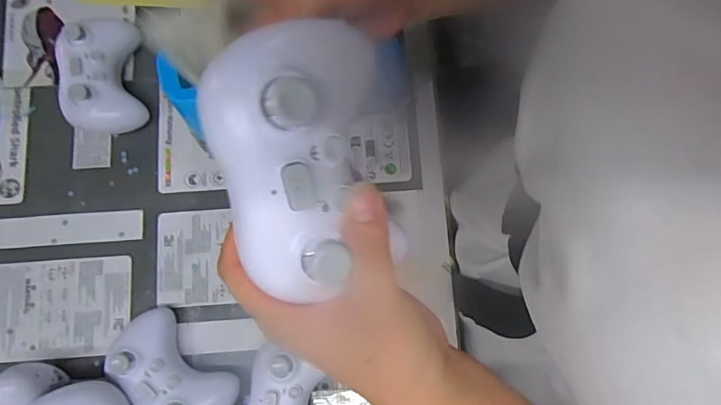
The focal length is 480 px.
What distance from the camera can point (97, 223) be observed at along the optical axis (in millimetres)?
473

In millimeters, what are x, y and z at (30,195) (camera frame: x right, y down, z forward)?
(-320, -5, 487)

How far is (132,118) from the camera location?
48.1cm

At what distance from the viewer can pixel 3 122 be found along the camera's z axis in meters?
0.502

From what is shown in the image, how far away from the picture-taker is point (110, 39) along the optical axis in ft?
1.579

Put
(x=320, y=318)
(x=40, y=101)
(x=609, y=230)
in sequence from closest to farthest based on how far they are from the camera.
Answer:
(x=609, y=230), (x=320, y=318), (x=40, y=101)

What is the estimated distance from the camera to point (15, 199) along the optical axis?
0.487 meters

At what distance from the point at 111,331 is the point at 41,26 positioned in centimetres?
32.6

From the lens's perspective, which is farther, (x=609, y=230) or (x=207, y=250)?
(x=207, y=250)

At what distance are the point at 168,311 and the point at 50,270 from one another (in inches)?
5.21

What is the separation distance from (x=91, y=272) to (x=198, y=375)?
0.492ft

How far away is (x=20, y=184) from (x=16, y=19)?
178 mm

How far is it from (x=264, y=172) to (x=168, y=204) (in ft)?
1.097

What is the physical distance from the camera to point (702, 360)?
0.439 feet

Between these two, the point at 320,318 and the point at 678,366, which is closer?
the point at 678,366

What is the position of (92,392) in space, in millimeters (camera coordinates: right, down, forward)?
(-207, 149, 378)

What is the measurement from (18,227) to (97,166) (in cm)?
9.1

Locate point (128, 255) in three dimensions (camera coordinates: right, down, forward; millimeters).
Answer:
(-218, 51, 465)

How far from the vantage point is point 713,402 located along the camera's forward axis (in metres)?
0.131

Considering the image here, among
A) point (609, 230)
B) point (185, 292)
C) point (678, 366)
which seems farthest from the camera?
point (185, 292)

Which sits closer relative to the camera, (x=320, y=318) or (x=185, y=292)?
(x=320, y=318)

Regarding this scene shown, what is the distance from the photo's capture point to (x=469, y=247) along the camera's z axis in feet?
1.183

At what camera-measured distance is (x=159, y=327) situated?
16.42 inches
